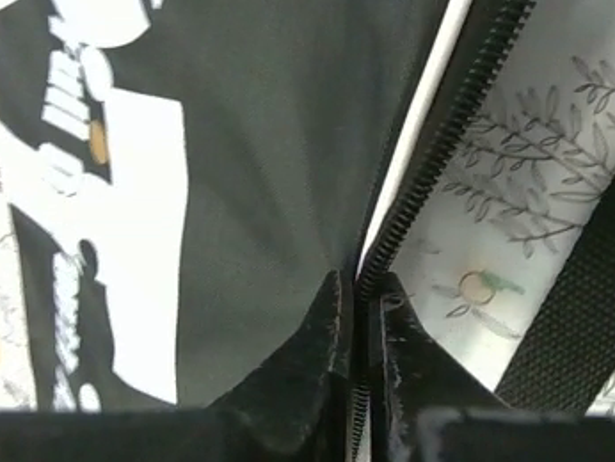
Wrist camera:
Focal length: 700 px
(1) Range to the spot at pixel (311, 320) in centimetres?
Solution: 11.4 cm.
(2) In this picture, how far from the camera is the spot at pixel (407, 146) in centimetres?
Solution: 11.7 cm.
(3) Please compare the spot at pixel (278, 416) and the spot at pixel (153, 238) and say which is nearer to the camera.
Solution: The spot at pixel (278, 416).
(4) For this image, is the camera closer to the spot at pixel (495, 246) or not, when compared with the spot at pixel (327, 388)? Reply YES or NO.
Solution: NO.
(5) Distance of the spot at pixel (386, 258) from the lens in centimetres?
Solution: 12.9 cm.
